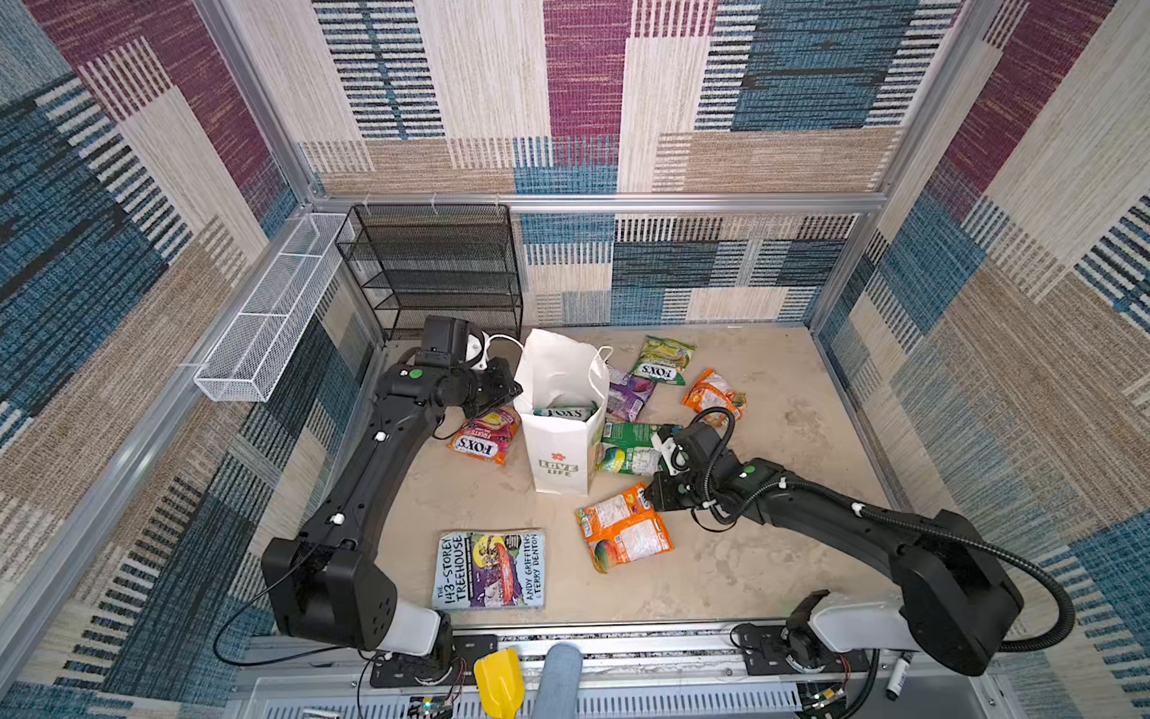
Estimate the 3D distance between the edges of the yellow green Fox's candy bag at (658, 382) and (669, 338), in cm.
14.0
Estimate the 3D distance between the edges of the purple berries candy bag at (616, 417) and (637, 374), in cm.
12.3
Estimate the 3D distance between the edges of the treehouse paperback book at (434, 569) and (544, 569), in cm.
19.7
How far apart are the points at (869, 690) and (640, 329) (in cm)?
89.0
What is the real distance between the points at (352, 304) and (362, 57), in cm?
55.8
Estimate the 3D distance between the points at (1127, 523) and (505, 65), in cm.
109.6
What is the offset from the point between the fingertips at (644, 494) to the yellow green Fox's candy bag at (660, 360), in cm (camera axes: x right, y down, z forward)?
7.6, -26.1, 26.3
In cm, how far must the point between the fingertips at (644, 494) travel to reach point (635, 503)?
2.4
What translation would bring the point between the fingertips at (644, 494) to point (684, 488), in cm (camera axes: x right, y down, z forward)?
4.7, -4.1, -12.2
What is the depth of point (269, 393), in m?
0.677
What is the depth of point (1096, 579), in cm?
59.8
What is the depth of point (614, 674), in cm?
74.1
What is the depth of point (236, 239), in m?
0.759
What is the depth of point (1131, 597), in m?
0.559
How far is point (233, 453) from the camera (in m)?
0.738
